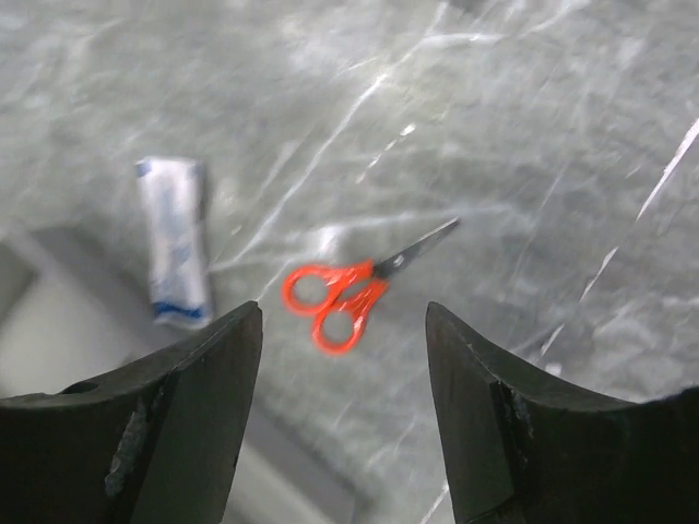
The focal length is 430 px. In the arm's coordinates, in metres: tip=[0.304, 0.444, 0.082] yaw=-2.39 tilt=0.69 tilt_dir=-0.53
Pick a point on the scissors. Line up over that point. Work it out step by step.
Scissors: at (339, 278)
Where the gripper would land: (374, 273)
Offset right in the picture ≈ -0.017 m
Offset up in the picture ≈ -0.003 m
Picture right, in the arm's axes = (cos(yaw), sin(yaw)) = (cos(-2.39), sin(-2.39)) = (-0.731, -0.683)
Picture up, in the arm's axes = (-sin(yaw), cos(yaw)) = (0.683, -0.731)
Move = offset right * picture right + offset up * picture up = -0.017 * (-0.731, -0.683) + (-0.003) * (0.683, -0.731) = (0.010, 0.014) m
Target = tip + move = (0.304, 0.444) + (0.010, 0.014) = (0.314, 0.458) m
Distance to move = sqrt(0.010^2 + 0.014^2) = 0.017 m
Lined up to begin with (within 0.02 m)? 0.017 < 0.02, so yes
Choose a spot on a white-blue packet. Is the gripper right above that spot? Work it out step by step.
White-blue packet: at (170, 182)
Where the gripper would land: (374, 273)
Offset right in the picture ≈ -0.095 m
Offset up in the picture ≈ 0.042 m
Picture right, in the arm's axes = (cos(yaw), sin(yaw)) = (cos(-2.39), sin(-2.39)) = (-0.731, -0.683)
Picture up, in the arm's axes = (-sin(yaw), cos(yaw)) = (0.683, -0.731)
Move = offset right * picture right + offset up * picture up = -0.095 * (-0.731, -0.683) + 0.042 * (0.683, -0.731) = (0.098, 0.034) m
Target = tip + move = (0.304, 0.444) + (0.098, 0.034) = (0.402, 0.478) m
Distance to move = sqrt(0.098^2 + 0.034^2) = 0.104 m
Lined up (within 0.02 m)? 0.104 >= 0.02, so no
